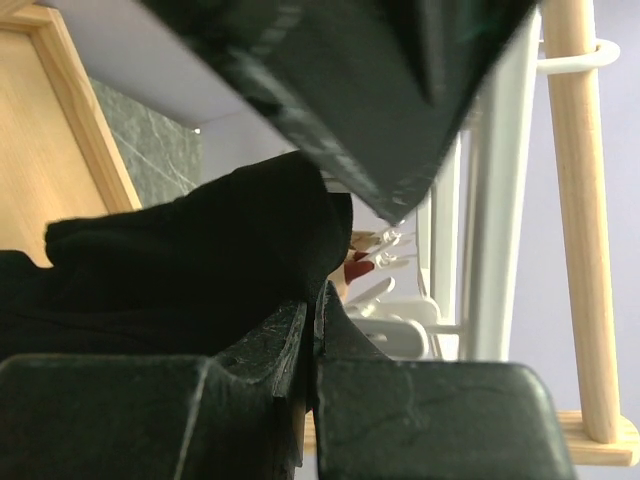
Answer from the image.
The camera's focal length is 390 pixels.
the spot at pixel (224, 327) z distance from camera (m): 0.157
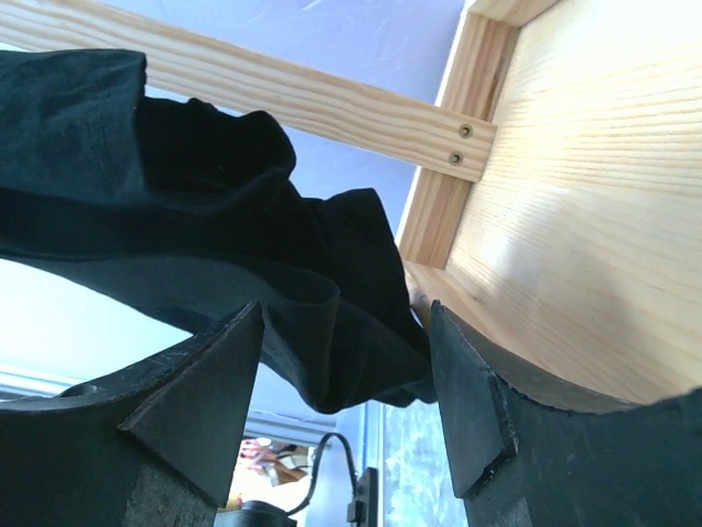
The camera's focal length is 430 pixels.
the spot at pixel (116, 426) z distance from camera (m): 0.062
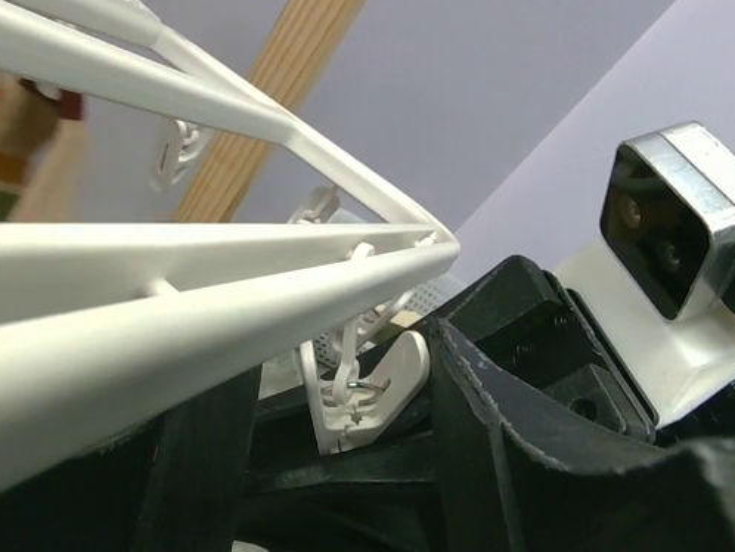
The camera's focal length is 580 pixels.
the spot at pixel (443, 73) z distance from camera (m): 0.794
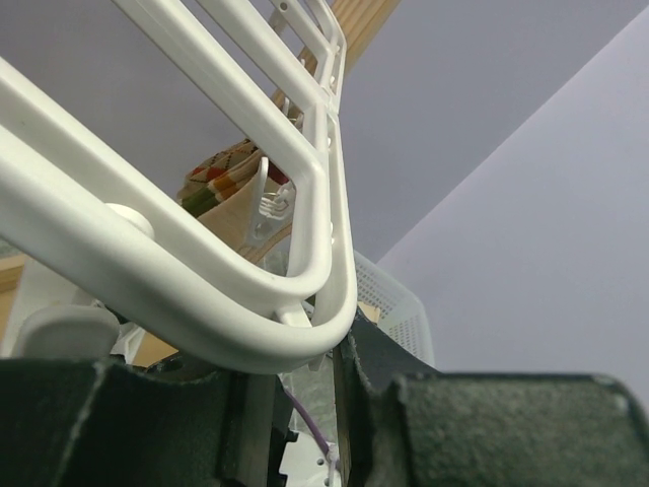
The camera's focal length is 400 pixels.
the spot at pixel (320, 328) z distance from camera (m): 0.089
